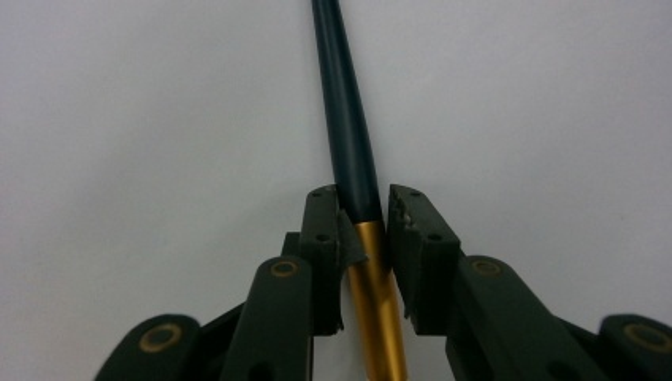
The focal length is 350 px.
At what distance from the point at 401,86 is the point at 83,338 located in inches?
5.42

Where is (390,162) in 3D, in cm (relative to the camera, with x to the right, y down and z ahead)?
(1.9, -1.0, 11.8)

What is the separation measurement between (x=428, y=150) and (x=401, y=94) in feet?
0.070

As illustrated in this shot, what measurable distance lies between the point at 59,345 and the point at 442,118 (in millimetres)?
151

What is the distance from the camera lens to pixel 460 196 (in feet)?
0.381

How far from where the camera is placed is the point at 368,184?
9.3cm

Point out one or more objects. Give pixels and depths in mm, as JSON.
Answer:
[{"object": "ferrule", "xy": [373, 269], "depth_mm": 92}, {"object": "handle", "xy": [344, 119], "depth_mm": 95}]

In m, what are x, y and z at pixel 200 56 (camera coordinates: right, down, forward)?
(-0.048, -0.047, 0.121)

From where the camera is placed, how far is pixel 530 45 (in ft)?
0.390

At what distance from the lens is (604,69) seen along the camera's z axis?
0.118 metres

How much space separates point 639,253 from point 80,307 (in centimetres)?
18.9

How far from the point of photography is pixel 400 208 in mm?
88

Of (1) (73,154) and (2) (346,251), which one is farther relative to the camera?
(1) (73,154)

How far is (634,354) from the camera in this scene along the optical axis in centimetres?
4.9

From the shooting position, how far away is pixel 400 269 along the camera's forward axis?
0.084 meters

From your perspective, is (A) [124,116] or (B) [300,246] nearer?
(B) [300,246]

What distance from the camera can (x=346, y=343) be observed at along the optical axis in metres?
0.107
